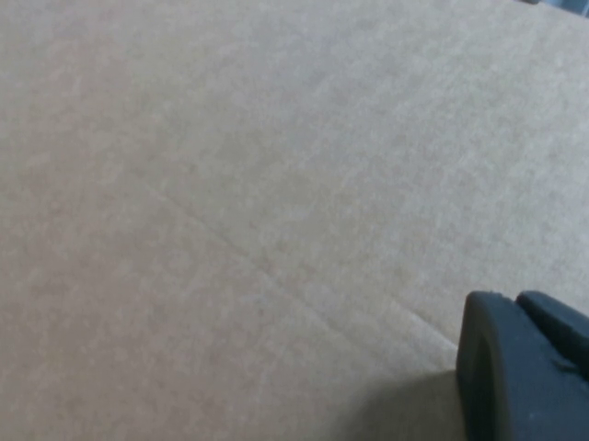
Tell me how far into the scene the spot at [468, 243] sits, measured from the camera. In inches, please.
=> approx. 6.0 in
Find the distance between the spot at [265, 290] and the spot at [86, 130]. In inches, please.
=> approx. 3.5 in
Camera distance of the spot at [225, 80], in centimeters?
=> approx. 20.5 cm
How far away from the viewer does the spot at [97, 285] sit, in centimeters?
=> approx. 15.1 cm
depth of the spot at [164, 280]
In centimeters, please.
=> approx. 15.1 cm
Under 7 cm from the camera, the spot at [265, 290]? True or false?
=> false
